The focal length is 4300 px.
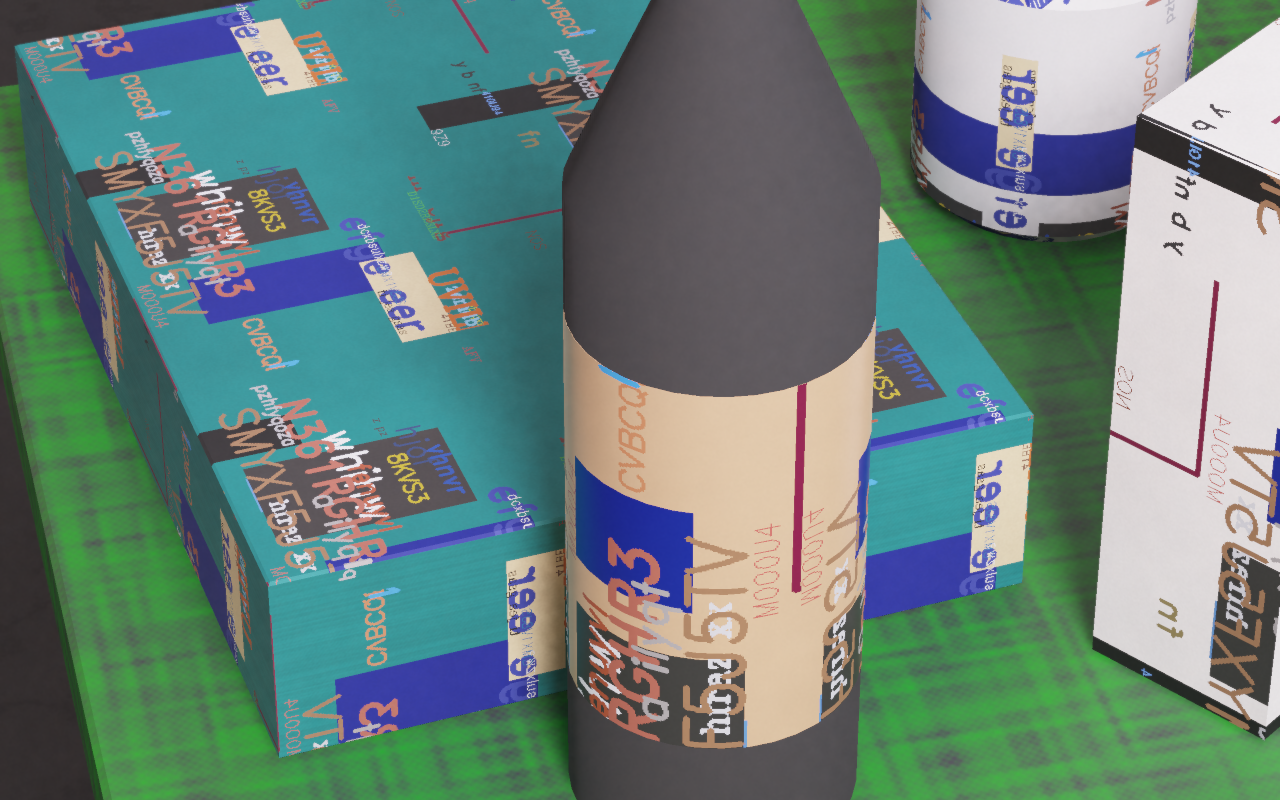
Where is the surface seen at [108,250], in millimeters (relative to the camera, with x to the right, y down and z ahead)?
(-151, -43, 1225)

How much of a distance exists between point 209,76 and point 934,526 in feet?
0.909

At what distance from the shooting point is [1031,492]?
48.39 inches

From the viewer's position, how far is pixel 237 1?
9.953ft

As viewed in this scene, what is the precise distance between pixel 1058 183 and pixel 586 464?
0.308 meters

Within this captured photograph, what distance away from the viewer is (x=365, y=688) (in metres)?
1.132

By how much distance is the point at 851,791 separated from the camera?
3.685 feet

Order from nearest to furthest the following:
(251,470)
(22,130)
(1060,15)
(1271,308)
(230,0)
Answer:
(1271,308) < (251,470) < (1060,15) < (22,130) < (230,0)

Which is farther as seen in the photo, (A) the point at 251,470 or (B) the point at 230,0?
(B) the point at 230,0

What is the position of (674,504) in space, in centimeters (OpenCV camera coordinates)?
(0.8, 2.5, 103.5)

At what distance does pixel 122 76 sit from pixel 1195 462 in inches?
14.53

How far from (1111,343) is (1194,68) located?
0.523ft

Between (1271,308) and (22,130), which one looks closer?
(1271,308)

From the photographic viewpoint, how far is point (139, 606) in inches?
46.75

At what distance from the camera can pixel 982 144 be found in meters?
1.310

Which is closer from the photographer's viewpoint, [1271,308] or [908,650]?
[1271,308]

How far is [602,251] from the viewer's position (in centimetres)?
100.4

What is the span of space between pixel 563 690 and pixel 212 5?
1.926m

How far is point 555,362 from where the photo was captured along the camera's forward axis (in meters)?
1.178

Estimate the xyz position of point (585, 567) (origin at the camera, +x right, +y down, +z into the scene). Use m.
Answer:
(-0.014, 0.042, 1.069)

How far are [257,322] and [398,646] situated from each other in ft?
0.380

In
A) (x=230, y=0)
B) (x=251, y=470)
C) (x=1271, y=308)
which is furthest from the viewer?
(x=230, y=0)

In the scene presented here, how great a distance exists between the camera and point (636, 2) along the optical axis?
1.329m
